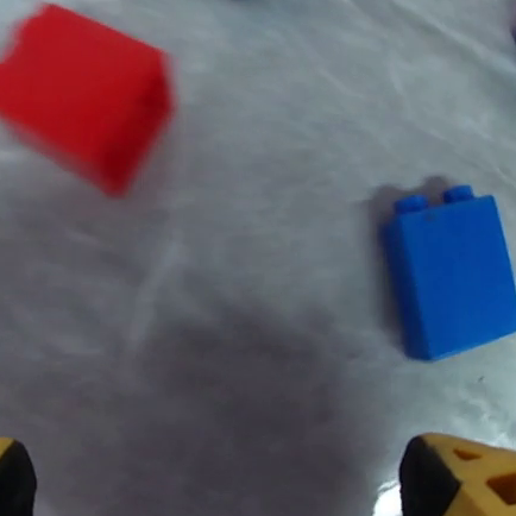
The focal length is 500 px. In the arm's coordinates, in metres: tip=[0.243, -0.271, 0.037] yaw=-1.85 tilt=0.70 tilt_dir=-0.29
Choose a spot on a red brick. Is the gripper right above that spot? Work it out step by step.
Red brick: at (79, 94)
Going straight down, the gripper lands at: (224, 432)
Gap right in the image ≈ -0.035 m
Gap up in the image ≈ 0.078 m
Image right, in the arm's axes = (cos(yaw), sin(yaw)) = (cos(-1.85), sin(-1.85)) = (-0.276, -0.961)
Image up, in the arm's axes = (-sin(yaw), cos(yaw)) = (0.961, -0.276)
Move = gap right * image right + gap up * image up = -0.035 * (-0.276, -0.961) + 0.078 * (0.961, -0.276) = (0.085, 0.012) m
Goal = tip + move = (0.243, -0.271) + (0.085, 0.012) = (0.328, -0.259) m
Distance to move = sqrt(0.085^2 + 0.012^2) = 0.086 m
Lined up (within 0.02 m)? 0.086 >= 0.02, so no
